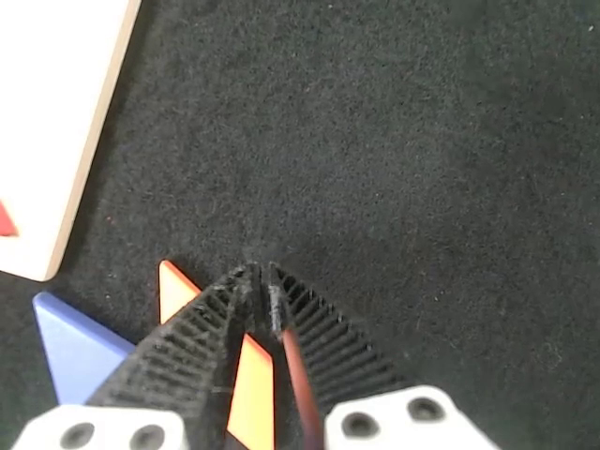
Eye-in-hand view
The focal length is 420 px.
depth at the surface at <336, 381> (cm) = 8.7
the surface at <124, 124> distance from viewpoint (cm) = 13.7
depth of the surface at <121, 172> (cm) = 13.9
